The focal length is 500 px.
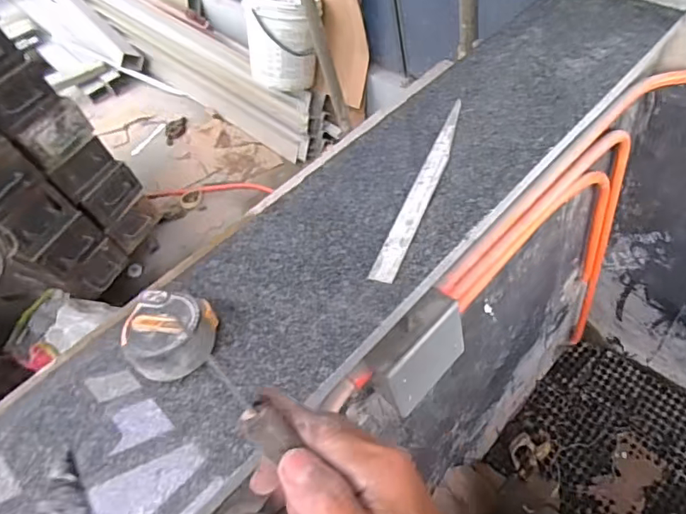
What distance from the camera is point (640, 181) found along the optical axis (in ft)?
3.23

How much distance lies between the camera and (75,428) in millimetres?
470

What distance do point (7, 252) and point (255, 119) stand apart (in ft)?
4.44

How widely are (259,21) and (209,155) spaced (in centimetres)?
84.4

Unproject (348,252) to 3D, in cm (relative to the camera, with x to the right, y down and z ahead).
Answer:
(0.9, -0.5, 52.1)

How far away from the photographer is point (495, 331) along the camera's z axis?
90.1 cm

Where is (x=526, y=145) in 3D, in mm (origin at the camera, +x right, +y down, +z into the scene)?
(214, -130, 557)

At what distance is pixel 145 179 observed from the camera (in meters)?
2.67

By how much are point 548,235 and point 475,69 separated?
1.101 feet

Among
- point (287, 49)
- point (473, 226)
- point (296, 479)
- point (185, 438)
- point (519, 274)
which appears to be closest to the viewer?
point (296, 479)

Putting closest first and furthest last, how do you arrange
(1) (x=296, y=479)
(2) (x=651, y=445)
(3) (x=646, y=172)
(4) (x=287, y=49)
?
(1) (x=296, y=479), (3) (x=646, y=172), (2) (x=651, y=445), (4) (x=287, y=49)

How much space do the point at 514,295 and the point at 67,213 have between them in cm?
165.9

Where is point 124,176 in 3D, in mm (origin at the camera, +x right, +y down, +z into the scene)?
(-808, -309, 2072)

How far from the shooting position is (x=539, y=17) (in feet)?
2.35

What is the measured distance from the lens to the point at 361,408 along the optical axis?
0.66 m

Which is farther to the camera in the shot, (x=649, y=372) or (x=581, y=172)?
(x=649, y=372)

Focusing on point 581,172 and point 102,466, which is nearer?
point 102,466

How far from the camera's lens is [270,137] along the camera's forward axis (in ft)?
8.49

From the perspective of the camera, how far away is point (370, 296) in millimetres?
483

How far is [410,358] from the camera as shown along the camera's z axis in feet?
1.74

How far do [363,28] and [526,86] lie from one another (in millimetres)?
1622

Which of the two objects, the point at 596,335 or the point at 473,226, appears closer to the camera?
the point at 473,226

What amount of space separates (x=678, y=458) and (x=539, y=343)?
0.53 m
